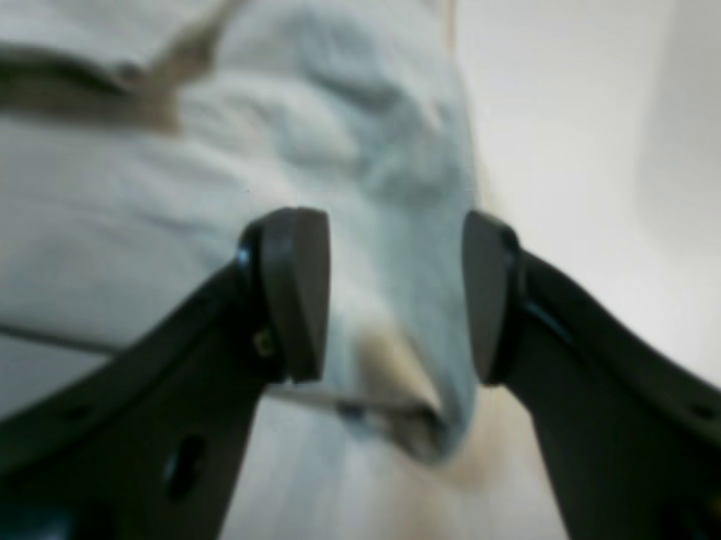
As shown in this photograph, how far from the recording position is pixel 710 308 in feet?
0.618

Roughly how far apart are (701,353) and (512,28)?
0.615 ft

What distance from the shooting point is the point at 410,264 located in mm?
172

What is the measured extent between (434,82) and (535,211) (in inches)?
2.98

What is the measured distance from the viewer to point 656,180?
0.197 meters

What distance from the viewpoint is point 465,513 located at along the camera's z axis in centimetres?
17.0

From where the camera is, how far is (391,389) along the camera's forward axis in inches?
6.69

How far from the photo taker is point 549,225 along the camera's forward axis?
0.191m

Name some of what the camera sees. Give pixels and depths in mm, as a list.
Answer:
- shirt (394, 247): 173 mm

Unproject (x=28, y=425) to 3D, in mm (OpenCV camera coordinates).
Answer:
(-41, 19, 54)

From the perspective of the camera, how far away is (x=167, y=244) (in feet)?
0.544

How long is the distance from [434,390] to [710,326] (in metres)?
0.143

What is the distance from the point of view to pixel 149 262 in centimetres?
16.5

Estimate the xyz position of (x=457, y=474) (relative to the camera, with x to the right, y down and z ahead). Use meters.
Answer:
(0.042, 0.088, 0.173)

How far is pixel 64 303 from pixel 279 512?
11.6 centimetres
